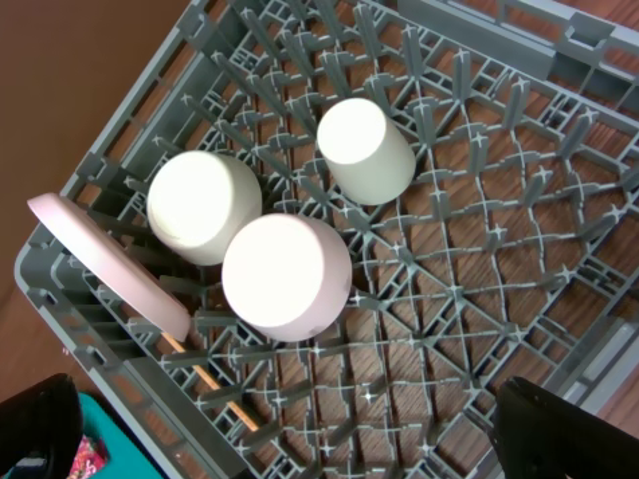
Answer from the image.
[INFO] end effector lateral offset to the cup at (369, 150): 6.3 cm to the right.
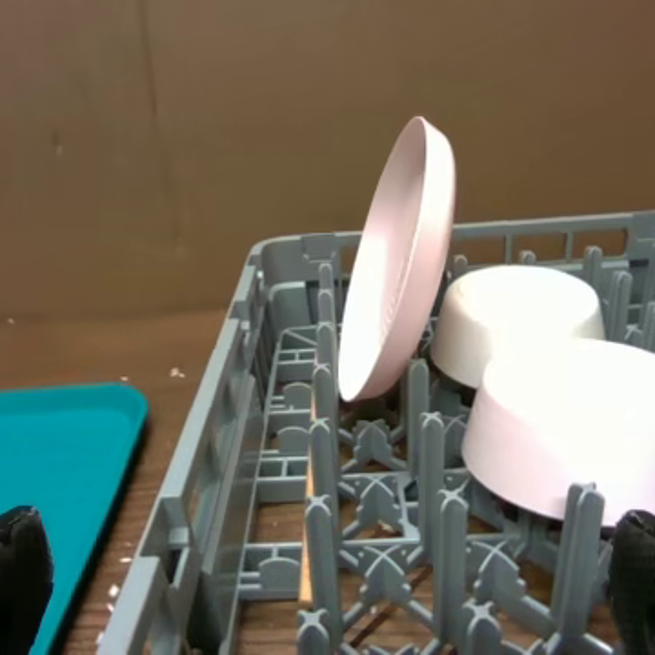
[INFO] end effector lateral offset to the grey rack at (226, 475): 5.2 cm to the left.
